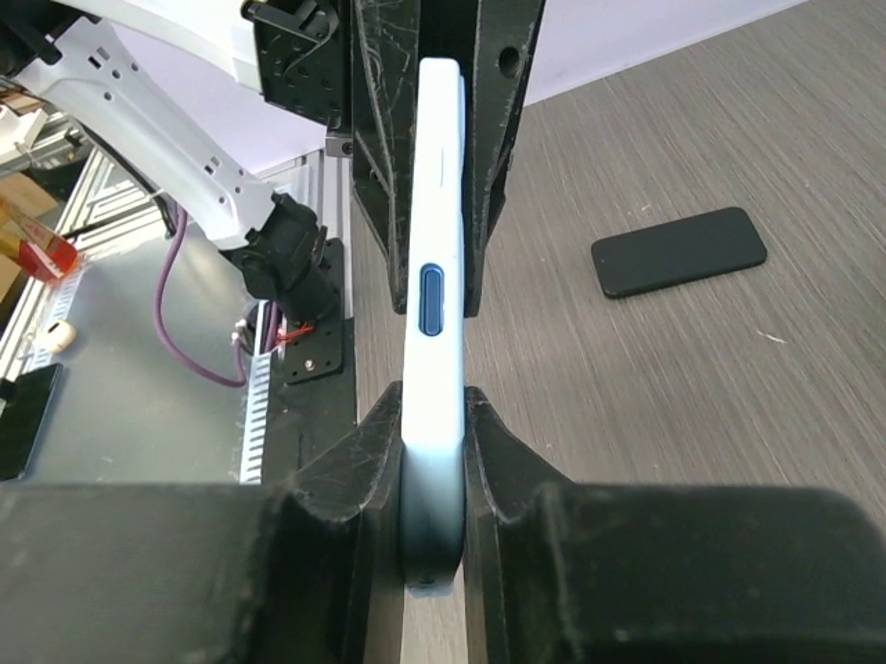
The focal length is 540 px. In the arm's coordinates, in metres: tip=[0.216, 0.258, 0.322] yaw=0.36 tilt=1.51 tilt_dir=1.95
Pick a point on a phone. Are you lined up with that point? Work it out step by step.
Phone: at (687, 249)
Spot straight below the gripper: (565, 599)
Error right in the picture ≈ 0.151 m
Error up in the picture ≈ 0.289 m
Picture right, in the arm's axes = (cos(yaw), sin(yaw)) = (cos(0.36), sin(0.36)) = (0.936, 0.352)
Picture up, in the arm's axes = (-sin(yaw), cos(yaw)) = (-0.352, 0.936)
Move = error right * picture right + error up * picture up = 0.151 * (0.936, 0.352) + 0.289 * (-0.352, 0.936) = (0.040, 0.324) m
Goal = tip + move = (0.216, 0.258) + (0.040, 0.324) = (0.256, 0.582) m
Distance to move = sqrt(0.040^2 + 0.324^2) = 0.326 m
Lined up (within 0.02 m)? 0.326 >= 0.02, so no
